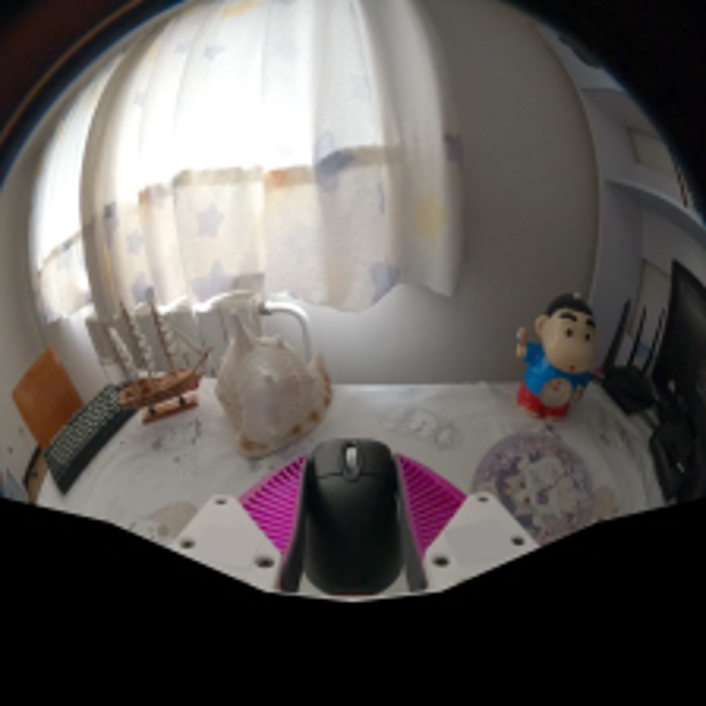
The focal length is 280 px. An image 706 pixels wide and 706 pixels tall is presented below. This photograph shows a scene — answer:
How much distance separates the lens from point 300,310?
67.5 cm

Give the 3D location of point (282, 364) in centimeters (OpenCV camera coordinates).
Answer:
(-10.2, 1.7, 38.5)

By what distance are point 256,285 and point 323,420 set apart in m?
0.415

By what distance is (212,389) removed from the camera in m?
0.515

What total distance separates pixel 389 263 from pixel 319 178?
23.5 centimetres

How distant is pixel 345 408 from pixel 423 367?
0.364m

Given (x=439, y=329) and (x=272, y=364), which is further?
(x=439, y=329)

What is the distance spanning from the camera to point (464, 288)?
63.2 cm

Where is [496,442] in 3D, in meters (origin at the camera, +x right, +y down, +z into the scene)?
(0.229, 0.145, 0.382)

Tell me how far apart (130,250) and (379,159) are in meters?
0.765

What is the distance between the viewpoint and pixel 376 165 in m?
0.432

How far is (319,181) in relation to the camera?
1.476ft

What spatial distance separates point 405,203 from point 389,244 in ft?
0.352

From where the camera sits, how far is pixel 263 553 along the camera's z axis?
0.063 m

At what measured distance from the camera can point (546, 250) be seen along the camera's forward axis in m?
0.539

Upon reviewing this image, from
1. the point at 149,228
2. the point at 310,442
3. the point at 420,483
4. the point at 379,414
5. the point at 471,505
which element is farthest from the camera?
the point at 149,228

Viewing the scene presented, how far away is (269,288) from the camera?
61.6 cm

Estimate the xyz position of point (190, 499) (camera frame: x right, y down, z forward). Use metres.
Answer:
(-0.233, 0.212, 0.300)

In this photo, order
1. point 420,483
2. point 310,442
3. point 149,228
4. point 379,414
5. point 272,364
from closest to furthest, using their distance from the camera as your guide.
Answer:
point 420,483
point 272,364
point 310,442
point 379,414
point 149,228

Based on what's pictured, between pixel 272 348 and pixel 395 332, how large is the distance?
39.9cm

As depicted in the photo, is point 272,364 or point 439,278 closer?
point 272,364

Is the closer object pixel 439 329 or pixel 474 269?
pixel 474 269

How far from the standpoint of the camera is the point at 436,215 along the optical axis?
49.7cm
